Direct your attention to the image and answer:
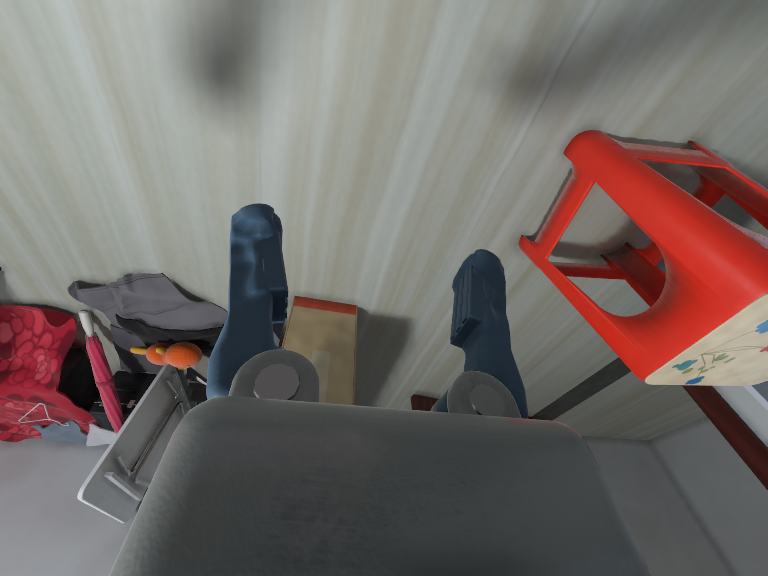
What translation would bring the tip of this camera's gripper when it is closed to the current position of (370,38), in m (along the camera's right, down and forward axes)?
(-0.023, -0.473, 0.456)

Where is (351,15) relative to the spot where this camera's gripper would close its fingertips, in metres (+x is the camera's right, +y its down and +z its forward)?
(-0.058, -0.496, 0.432)

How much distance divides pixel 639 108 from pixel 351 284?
88.6cm

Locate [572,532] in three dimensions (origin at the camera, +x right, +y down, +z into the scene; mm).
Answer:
(28, 36, 43)

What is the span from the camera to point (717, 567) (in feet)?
5.928

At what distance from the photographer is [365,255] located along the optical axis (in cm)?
94.9

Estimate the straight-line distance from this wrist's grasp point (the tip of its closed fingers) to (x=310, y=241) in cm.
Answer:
82.2

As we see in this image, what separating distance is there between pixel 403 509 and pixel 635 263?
1.164m

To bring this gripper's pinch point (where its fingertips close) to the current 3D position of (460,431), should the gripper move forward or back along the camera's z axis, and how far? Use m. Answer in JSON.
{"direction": "back", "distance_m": 0.072}

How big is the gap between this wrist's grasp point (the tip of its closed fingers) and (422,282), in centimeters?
93.1

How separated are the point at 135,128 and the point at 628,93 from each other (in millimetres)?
1116

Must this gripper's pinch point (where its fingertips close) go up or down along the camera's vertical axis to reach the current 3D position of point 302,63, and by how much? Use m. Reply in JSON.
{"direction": "up", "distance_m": 0.441}

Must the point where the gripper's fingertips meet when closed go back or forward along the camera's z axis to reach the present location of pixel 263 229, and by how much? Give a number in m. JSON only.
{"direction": "back", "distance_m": 0.026}

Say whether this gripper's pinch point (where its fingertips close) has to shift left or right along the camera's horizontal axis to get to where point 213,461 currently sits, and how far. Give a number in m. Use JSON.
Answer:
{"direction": "left", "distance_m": 0.019}

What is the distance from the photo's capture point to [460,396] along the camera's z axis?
7.2 centimetres

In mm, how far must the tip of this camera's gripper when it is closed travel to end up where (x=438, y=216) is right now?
780

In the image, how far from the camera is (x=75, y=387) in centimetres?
118.9

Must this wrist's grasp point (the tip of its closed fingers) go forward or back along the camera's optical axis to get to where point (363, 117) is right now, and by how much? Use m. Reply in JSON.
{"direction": "forward", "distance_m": 0.551}

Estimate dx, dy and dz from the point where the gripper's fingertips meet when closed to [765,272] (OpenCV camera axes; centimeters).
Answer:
(53.5, -0.6, 28.9)

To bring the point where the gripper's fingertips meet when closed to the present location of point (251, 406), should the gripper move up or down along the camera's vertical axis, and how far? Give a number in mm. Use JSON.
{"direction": "down", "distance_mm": 34}
